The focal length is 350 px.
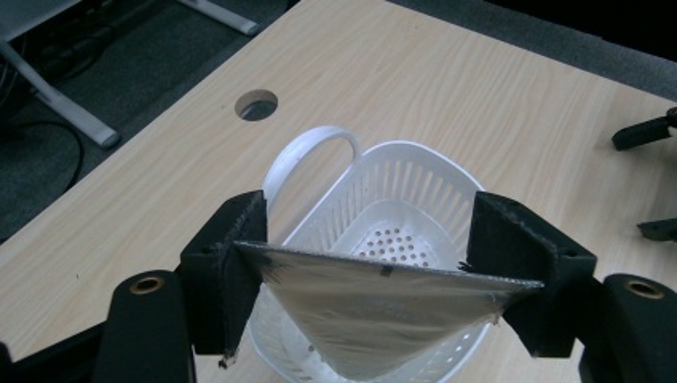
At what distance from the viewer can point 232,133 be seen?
1.235ft

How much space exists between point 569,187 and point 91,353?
0.373 meters

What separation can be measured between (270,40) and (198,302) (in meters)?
0.444

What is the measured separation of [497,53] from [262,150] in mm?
306

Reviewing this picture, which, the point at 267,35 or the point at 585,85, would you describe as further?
the point at 267,35

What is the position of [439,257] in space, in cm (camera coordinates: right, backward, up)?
(8.4, -28.9, -5.5)

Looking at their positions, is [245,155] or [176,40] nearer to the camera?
[245,155]

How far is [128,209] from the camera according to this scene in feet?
1.095

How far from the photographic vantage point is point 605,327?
62 millimetres

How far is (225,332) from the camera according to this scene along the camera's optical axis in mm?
71

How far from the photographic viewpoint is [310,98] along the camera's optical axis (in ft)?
1.303

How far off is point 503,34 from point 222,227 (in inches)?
60.44

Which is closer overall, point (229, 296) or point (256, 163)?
point (229, 296)

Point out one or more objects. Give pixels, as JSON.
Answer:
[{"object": "flat silvery pouch", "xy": [376, 307]}]

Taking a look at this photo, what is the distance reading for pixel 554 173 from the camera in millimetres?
334

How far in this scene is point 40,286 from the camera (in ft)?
0.981

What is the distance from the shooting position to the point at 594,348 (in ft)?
0.213

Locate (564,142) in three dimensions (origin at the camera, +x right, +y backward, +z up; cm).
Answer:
(23.1, -35.2, 5.0)
